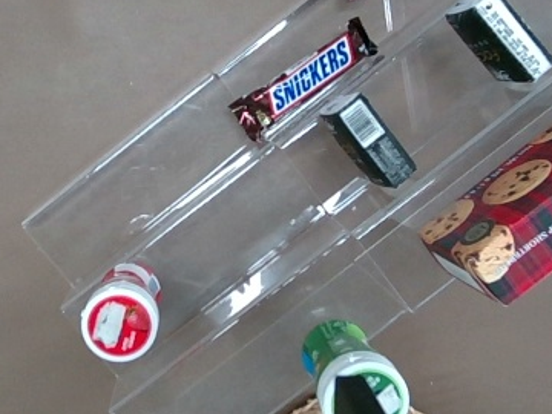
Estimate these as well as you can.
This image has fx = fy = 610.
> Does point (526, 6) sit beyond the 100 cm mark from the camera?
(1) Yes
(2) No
(2)
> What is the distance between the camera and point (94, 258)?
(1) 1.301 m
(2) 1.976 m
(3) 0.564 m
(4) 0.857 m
(3)
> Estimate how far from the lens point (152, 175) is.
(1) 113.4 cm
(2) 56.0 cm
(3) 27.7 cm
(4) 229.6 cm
(2)
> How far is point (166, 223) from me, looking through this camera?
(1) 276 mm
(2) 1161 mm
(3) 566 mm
(3)
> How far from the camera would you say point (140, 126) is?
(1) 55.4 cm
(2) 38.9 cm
(1)
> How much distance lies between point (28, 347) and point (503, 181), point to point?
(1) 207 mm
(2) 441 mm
(2)
